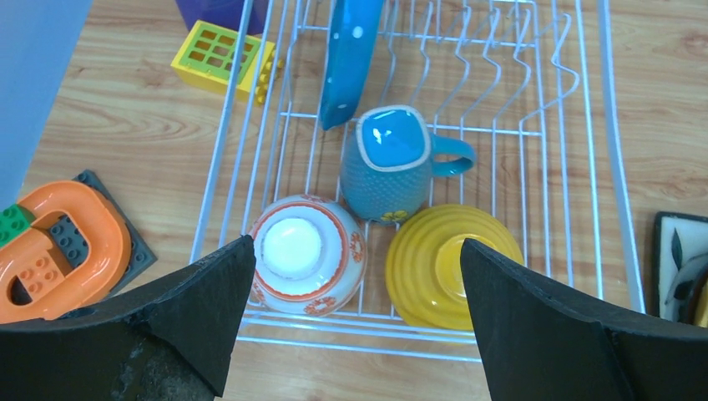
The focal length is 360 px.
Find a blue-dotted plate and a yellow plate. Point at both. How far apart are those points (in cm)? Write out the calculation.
Blue-dotted plate: pixel (340, 96), depth: about 26.3 cm
Yellow plate: pixel (423, 275), depth: about 28.9 cm
Difference across the image: about 15.0 cm
Depth difference = 28.9 - 26.3 = 2.6 cm
Straight-line distance = sqrt(difference across the image^2 + depth difference^2) = sqrt(15.0^2 + 2.6^2) = 15.2 cm
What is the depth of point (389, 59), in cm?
42.0
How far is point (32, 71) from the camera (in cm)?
40.8
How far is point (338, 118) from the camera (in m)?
0.29
